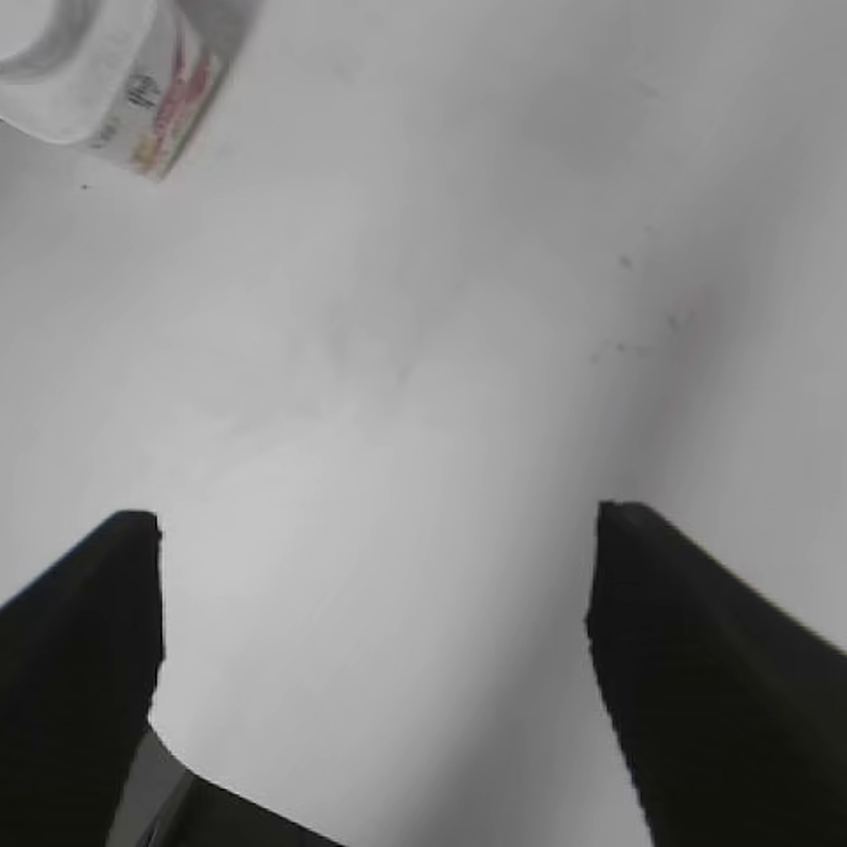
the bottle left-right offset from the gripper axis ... Left: 0.07 metres
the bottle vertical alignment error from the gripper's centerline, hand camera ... Up: 0.05 metres
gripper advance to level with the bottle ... 0.15 metres
